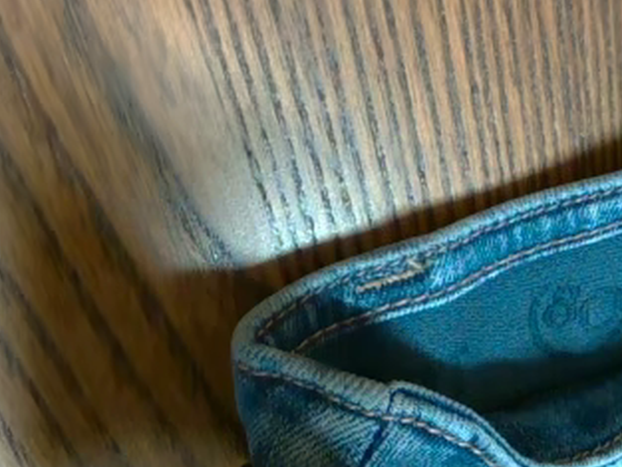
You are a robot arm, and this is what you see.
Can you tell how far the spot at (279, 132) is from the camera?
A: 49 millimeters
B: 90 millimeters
B
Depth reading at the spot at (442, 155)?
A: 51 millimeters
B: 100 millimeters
B
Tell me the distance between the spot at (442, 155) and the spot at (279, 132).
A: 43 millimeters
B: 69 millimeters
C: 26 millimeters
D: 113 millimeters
C
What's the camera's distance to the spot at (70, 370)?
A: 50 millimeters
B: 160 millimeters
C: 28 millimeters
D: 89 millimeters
D
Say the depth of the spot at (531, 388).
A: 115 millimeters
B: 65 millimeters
A
